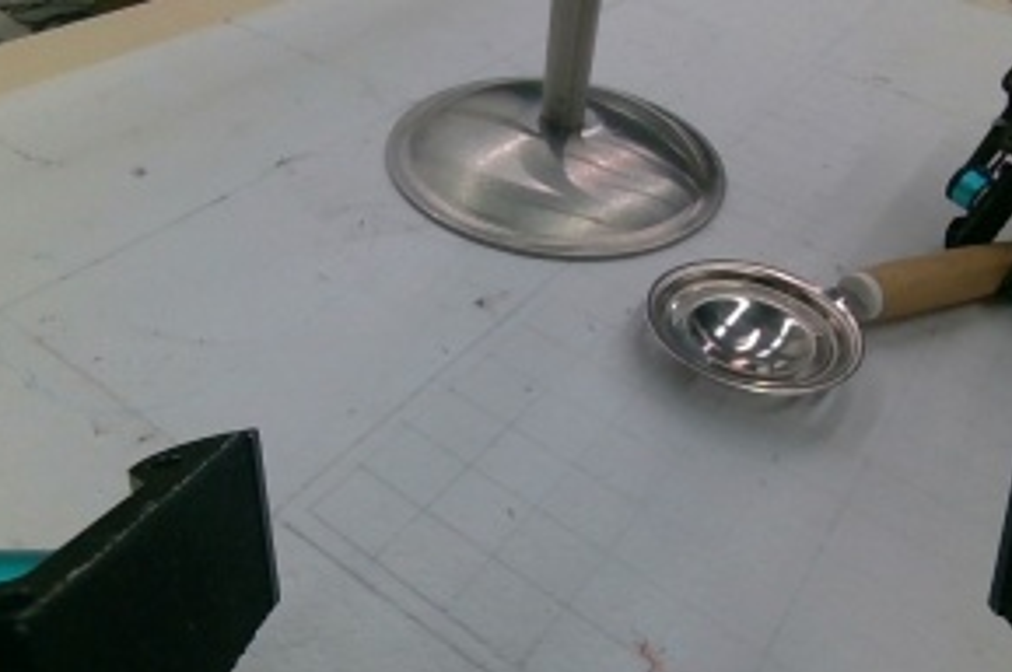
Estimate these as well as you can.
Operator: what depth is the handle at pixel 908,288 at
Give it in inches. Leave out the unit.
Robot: 10.7
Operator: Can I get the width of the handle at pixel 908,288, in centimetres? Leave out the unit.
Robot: 2.1
